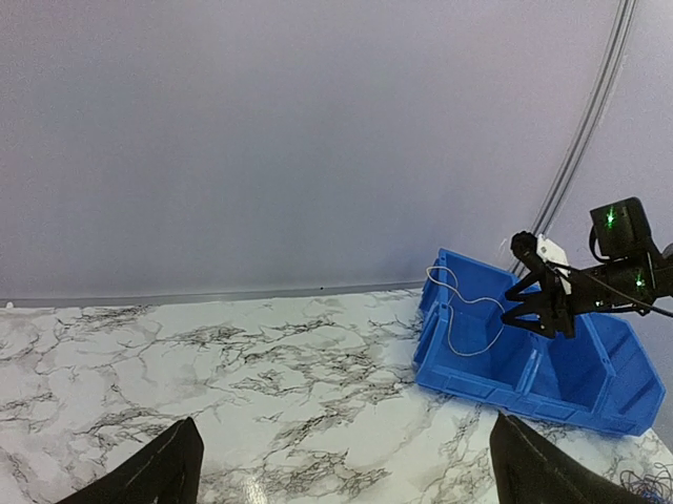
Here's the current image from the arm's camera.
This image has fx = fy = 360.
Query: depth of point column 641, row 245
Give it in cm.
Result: It's roughly 30.3 centimetres from the lens.
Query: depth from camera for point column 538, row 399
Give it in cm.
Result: Somewhere near 42.7 centimetres.
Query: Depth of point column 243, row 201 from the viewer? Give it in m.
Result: Somewhere near 0.482 metres.
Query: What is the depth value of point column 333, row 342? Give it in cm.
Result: Estimated at 51.8 centimetres.
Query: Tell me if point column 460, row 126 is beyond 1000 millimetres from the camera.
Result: No.
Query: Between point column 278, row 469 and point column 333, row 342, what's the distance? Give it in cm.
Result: Approximately 21.9 centimetres.
